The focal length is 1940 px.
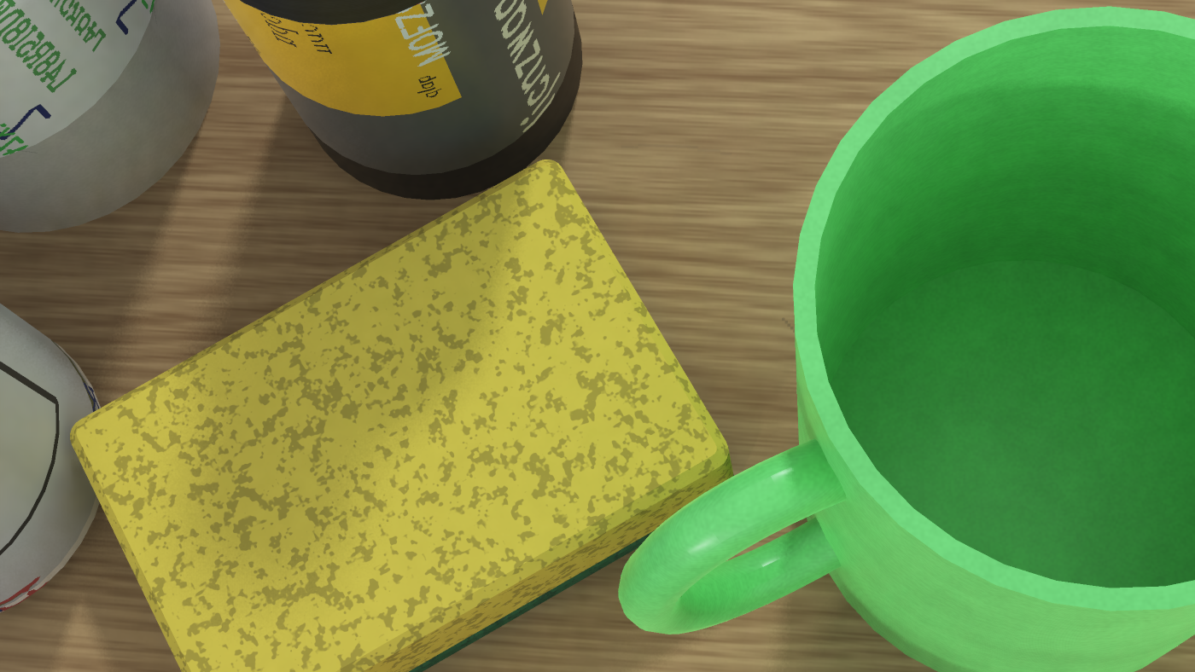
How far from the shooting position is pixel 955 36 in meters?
0.397

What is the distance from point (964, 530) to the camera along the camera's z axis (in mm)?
366

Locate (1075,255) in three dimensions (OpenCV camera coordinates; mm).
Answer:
(91, -15, 371)

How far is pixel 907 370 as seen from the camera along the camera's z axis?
0.375 metres

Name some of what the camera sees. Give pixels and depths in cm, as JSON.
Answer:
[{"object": "mug", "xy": [985, 367], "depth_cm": 37.4}]

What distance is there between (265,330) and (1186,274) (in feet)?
0.554

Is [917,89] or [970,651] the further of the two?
[970,651]

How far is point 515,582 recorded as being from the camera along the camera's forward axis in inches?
13.65

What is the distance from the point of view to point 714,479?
356 millimetres

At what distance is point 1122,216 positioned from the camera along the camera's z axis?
345mm

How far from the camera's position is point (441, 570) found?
347 millimetres

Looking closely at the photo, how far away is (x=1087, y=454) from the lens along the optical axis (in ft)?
1.205

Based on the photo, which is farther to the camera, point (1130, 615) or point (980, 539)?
point (980, 539)

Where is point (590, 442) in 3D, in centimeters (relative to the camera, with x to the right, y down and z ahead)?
(-0.1, 1.9, 35.0)

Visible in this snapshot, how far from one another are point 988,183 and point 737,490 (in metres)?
0.088

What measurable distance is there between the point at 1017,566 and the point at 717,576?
0.208 feet

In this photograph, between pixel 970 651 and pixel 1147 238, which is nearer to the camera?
pixel 970 651
